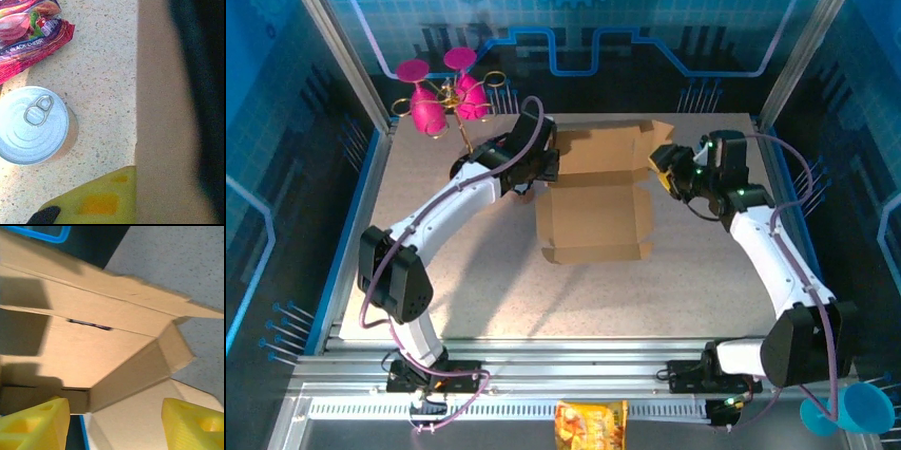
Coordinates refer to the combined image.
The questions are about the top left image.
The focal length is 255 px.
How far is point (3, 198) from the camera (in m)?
0.274
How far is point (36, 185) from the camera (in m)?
0.280
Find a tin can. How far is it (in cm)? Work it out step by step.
Position in the image: (28, 126)
Opposite edges: (1, 98), (55, 152)
Size in pixels = √((55 − 1)² + (152 − 98)²) = 76 px
True size ≈ 7.5 cm
Distance = focal length × true size / size in pixels = 255 × 7.5 / 76 = 25.2 cm
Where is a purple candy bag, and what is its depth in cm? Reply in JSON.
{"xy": [6, 18], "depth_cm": 29.8}
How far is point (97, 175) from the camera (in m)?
0.289
